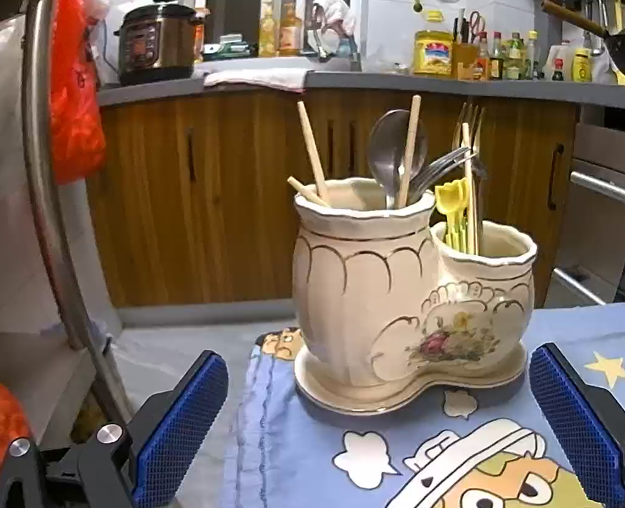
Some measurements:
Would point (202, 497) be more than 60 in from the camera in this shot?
No
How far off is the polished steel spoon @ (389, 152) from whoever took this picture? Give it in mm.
225 mm
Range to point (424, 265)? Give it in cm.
20.7 cm
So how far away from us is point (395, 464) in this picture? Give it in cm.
20.8 cm
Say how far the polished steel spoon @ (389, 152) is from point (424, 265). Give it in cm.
7.4 cm
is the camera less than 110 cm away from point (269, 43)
No
